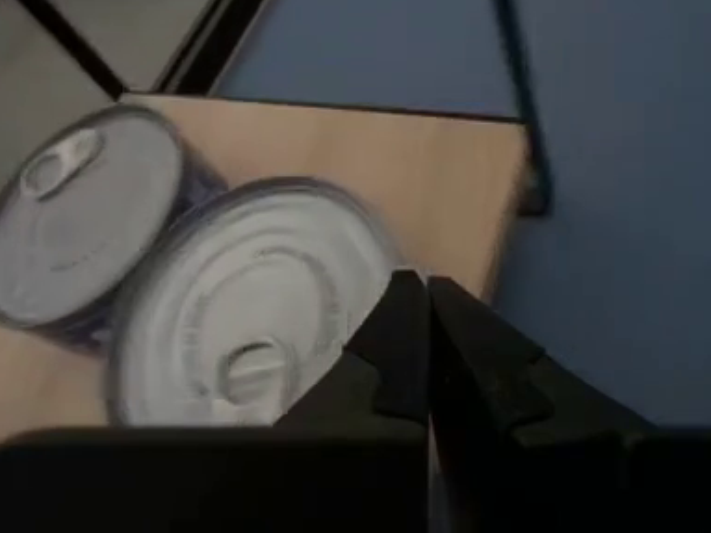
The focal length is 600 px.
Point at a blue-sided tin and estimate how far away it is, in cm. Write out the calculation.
Location: (110, 181)
Edge pixels: (9, 325), (166, 120)
Apparent size = sqrt((166 - 9)^2 + (325 - 120)^2) = 258 px
Real size: about 8.1 cm
Depth = focal length * real size / apparent size = 600 * 8.1 / 258 = 18.8 cm
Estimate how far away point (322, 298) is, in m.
0.148
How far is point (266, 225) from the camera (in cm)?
16.6
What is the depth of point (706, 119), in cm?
21.6
